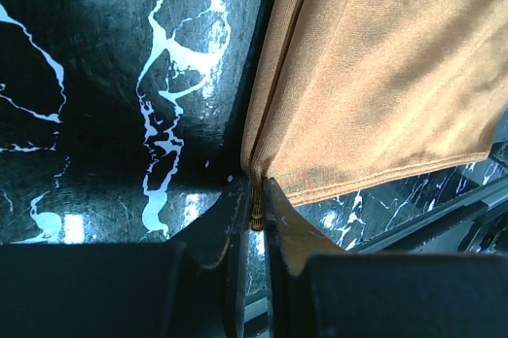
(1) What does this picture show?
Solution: A dark gripper pinches the corner of an orange-tan cloth above a shiny black surface with pale marble-like veins.
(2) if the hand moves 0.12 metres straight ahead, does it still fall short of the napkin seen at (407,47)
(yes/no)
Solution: no
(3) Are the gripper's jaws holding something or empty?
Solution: The jaws are closed on the corner of a piece of cloth.
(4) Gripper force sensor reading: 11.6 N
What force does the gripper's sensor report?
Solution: The gripper's force sensor reports 11.6 N.
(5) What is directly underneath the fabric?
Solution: A glossy black surface with whitish marble-like veins is under the fabric.
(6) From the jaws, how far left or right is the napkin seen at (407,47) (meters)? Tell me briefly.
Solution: Probably 0.067 metres to the right.
